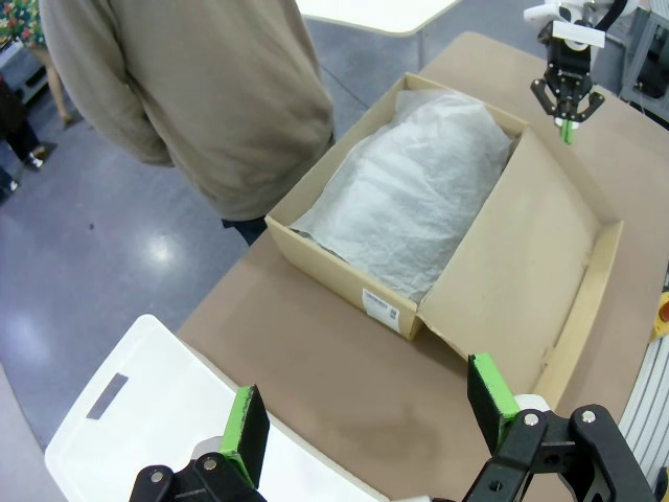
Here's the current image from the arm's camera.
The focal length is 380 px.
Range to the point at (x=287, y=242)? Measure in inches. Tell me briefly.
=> About 18.8 in.
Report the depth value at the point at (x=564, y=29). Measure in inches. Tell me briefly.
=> Somewhere near 14.9 in.
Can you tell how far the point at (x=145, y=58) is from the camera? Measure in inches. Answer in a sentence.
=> I'd estimate 16.1 in.
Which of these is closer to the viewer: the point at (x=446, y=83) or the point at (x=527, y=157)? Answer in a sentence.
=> The point at (x=527, y=157) is closer.
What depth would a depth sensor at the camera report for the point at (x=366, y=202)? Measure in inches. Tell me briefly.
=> About 18.0 in.
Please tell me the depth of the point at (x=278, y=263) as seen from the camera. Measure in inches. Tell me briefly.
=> About 22.0 in from the camera.
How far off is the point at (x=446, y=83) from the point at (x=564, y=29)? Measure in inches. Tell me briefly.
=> Around 13.1 in.
